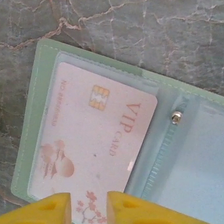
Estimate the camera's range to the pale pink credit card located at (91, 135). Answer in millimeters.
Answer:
The range from the camera to the pale pink credit card located at (91, 135) is 134 mm.
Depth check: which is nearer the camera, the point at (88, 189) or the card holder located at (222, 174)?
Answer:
In this photo, of the point at (88, 189) and the card holder located at (222, 174), the one closer to the camera is the card holder located at (222, 174).
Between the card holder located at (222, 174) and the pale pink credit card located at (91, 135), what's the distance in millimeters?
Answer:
The card holder located at (222, 174) and the pale pink credit card located at (91, 135) are 64 mm apart.
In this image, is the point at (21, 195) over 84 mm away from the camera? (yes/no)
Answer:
Yes.
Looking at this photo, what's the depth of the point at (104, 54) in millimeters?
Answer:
Looking through the camera, the point at (104, 54) is about 132 mm away.
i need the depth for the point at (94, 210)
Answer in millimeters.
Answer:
The point at (94, 210) sits 144 mm from the camera.
